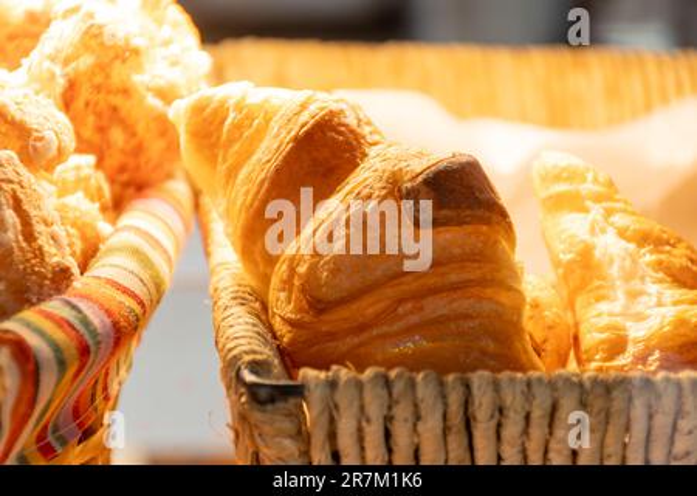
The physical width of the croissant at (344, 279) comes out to sixty-six millimetres.
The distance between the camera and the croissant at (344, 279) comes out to four hundred twenty-five millimetres.
